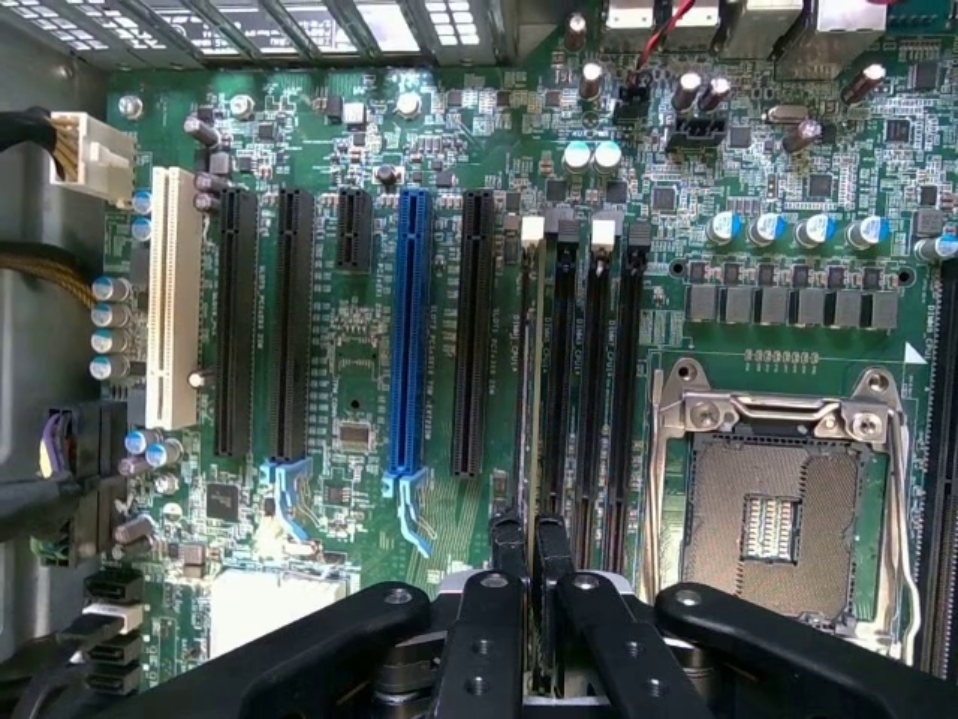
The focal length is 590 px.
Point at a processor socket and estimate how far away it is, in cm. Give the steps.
Position in the image: (777, 510)
Edge pixels: (646, 503), (907, 515)
Size in pixels = √((907 − 646)² + (515 − 503)²) = 261 px
Actual size ≈ 7.6 cm
Depth = focal length × actual size ÷ size in pixels = 590 × 7.6 ÷ 261 = 17.2 cm
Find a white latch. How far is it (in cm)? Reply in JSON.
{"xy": [530, 229], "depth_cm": 17.1}
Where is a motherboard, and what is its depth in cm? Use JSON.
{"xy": [352, 384], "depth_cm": 19.7}
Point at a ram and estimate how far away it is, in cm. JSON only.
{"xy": [524, 390], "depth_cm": 18.7}
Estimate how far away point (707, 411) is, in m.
0.178
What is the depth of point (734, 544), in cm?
18.0
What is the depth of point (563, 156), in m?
0.184
